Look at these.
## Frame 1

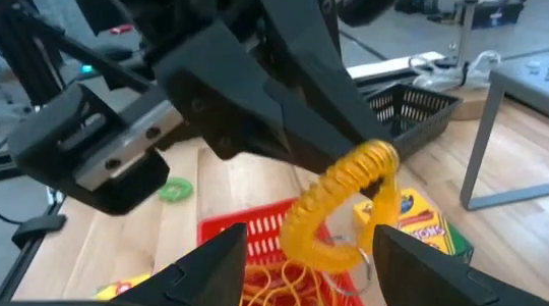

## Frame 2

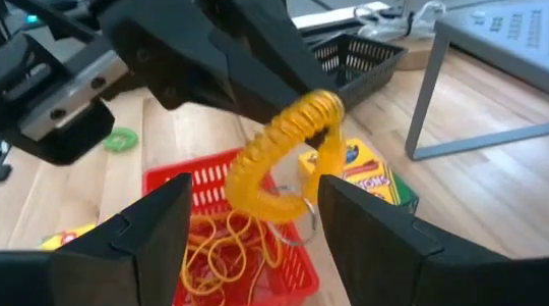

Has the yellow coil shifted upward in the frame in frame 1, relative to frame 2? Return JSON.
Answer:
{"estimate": "no"}
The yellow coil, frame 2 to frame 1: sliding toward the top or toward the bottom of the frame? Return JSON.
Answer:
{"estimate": "toward the bottom"}
